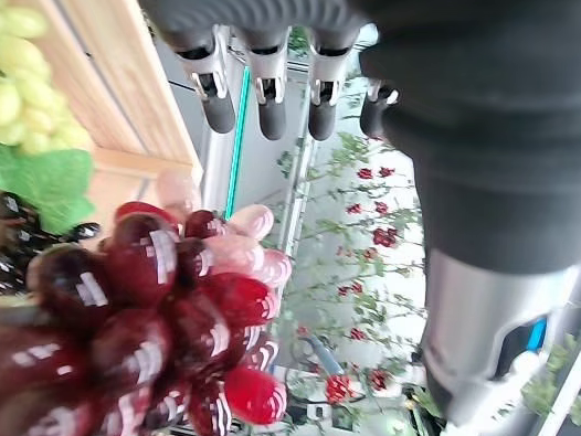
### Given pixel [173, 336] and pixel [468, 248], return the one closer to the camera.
pixel [468, 248]

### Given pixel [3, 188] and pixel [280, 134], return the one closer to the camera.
pixel [280, 134]

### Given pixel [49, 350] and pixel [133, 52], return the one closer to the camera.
pixel [49, 350]

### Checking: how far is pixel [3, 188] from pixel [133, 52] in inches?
6 inches

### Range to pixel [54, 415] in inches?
4 inches

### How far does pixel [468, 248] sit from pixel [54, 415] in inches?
4 inches

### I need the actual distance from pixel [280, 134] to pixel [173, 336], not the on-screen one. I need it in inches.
4 inches

